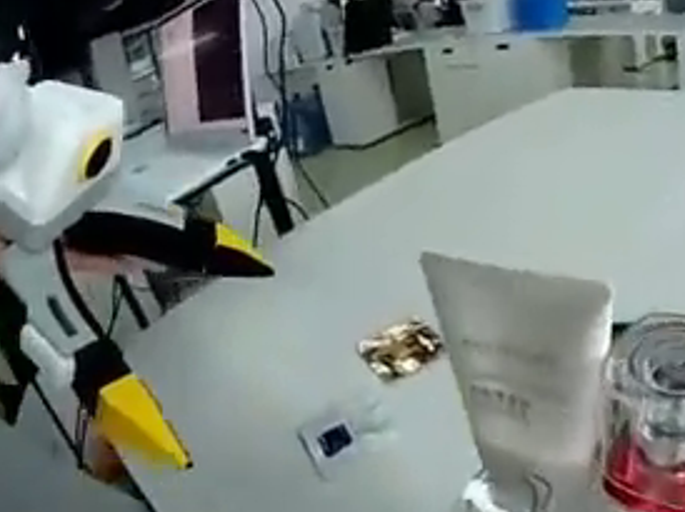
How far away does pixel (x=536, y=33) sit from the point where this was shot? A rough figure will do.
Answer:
about 242 centimetres
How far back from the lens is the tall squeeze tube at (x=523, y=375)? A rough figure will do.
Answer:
about 14 centimetres
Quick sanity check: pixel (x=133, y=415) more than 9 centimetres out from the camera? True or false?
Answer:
true
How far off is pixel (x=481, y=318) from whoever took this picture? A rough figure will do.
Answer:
about 15 centimetres
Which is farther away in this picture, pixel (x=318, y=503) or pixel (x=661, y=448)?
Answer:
pixel (x=318, y=503)
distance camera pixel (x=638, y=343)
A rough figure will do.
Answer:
about 12 centimetres
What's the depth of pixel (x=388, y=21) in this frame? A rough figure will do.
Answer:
about 354 centimetres
